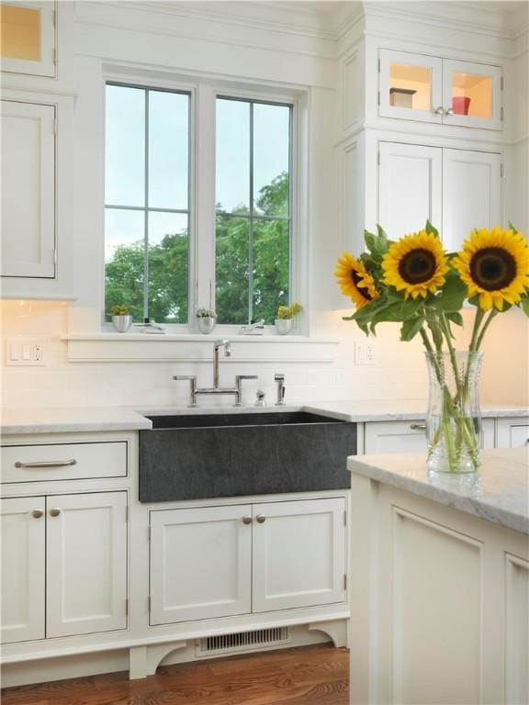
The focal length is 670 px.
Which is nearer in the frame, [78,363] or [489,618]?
[489,618]

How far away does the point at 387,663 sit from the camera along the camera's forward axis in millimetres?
1387

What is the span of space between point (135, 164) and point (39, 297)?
0.97 meters

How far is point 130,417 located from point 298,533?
79cm

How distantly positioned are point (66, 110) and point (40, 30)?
1.08 feet

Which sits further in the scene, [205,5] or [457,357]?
[205,5]

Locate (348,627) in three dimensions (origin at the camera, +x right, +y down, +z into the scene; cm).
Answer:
(34, 111, 272)

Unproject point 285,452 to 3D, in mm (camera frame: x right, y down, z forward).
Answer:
(79, 382, 2580)

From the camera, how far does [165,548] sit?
2469 mm

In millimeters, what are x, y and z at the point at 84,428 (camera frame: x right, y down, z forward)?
(-629, 264, 2350)

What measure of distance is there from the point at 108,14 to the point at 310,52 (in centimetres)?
100

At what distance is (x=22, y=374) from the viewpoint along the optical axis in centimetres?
291

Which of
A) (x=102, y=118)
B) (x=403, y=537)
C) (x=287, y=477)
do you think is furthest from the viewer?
(x=102, y=118)

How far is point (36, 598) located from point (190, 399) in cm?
110

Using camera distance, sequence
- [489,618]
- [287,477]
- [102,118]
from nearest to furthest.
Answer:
[489,618] < [287,477] < [102,118]

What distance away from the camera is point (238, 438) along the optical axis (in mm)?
2514

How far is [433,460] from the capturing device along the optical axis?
4.32ft

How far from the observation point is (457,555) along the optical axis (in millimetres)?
1201

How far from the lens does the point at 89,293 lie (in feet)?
9.89

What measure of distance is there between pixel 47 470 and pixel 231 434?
664mm

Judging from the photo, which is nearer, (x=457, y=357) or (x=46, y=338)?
(x=457, y=357)

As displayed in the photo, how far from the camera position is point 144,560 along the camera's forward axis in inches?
96.0

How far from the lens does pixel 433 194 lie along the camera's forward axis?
3.24 m
